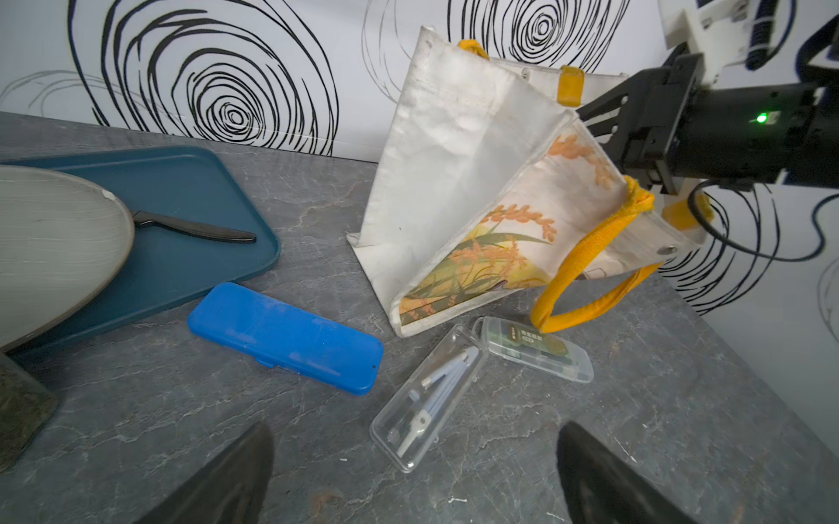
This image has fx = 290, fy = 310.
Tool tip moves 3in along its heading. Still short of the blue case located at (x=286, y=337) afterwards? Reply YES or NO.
YES.
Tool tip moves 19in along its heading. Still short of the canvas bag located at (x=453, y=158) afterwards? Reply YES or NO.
NO.
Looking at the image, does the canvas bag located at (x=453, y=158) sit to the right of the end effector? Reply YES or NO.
YES.
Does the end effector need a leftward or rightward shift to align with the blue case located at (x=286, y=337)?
Left.
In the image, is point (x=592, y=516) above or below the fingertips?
Below.
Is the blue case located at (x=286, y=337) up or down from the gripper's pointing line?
Down.
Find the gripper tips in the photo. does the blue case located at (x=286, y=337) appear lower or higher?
Higher.
